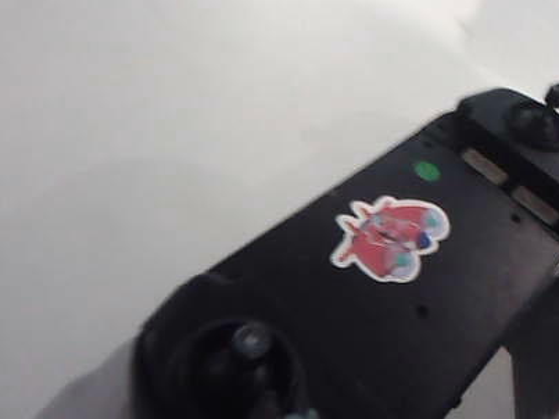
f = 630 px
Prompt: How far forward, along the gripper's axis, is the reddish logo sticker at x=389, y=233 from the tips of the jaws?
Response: The reddish logo sticker at x=389, y=233 lies ahead of the gripper tips, along the gripper axis, by 12.4 cm.

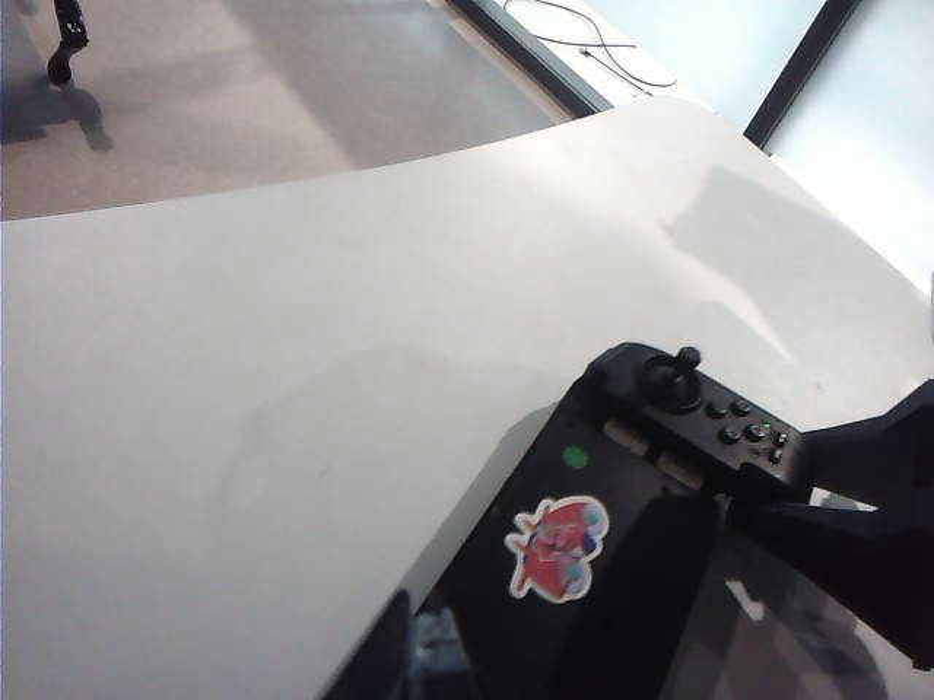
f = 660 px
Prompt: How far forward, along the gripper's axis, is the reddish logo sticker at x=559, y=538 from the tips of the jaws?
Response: The reddish logo sticker at x=559, y=538 lies ahead of the gripper tips, along the gripper axis, by 12.3 cm.

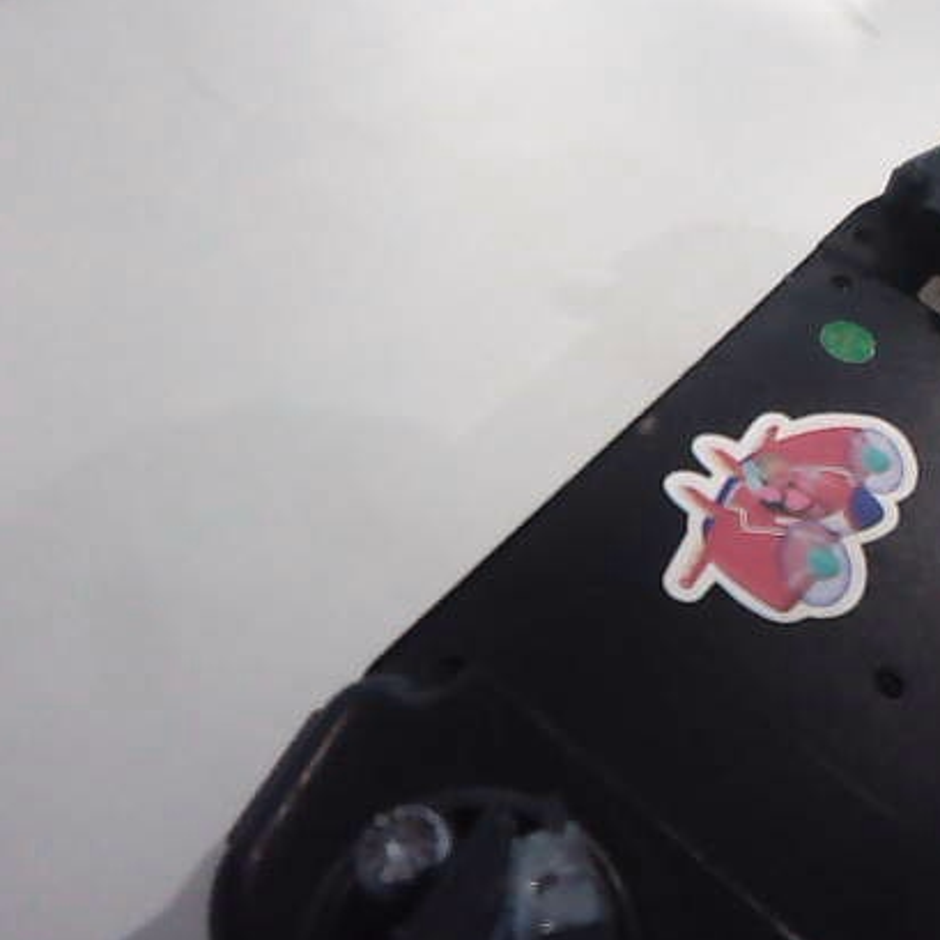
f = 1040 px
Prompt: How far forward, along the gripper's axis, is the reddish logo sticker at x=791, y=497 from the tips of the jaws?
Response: The reddish logo sticker at x=791, y=497 lies ahead of the gripper tips, along the gripper axis, by 7.5 cm.

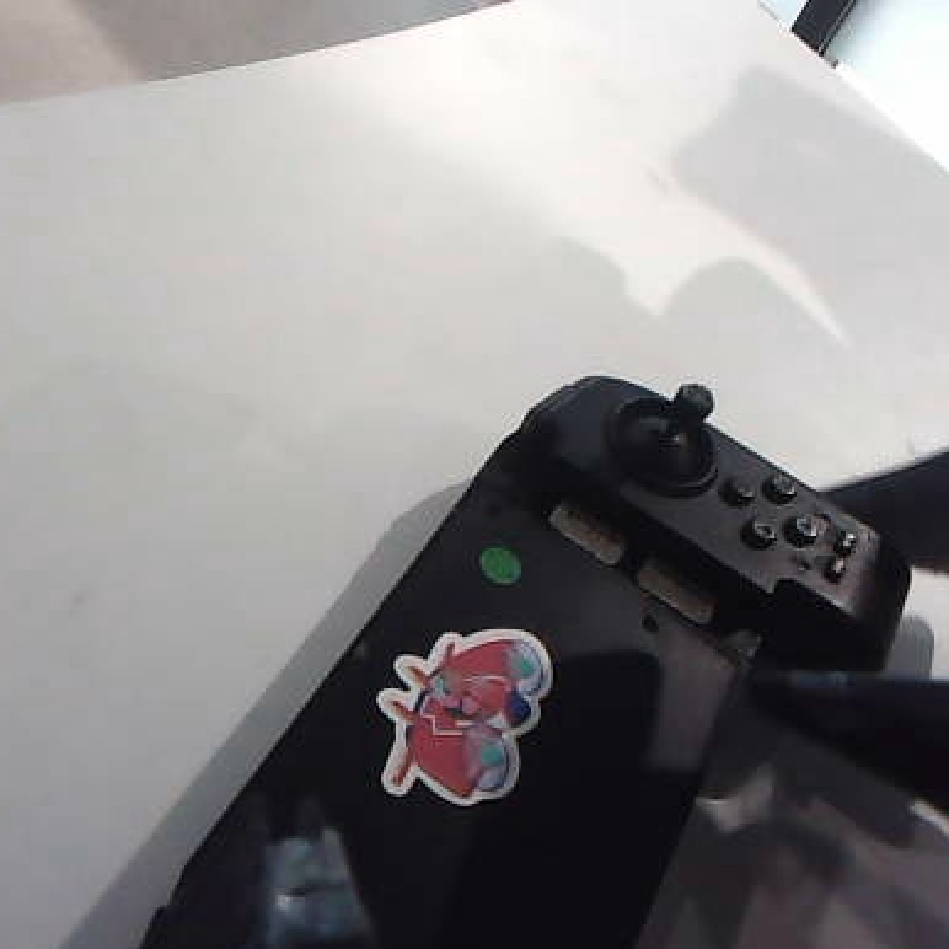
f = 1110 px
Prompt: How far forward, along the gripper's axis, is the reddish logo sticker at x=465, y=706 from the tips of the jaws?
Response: The reddish logo sticker at x=465, y=706 lies ahead of the gripper tips, along the gripper axis, by 11.9 cm.

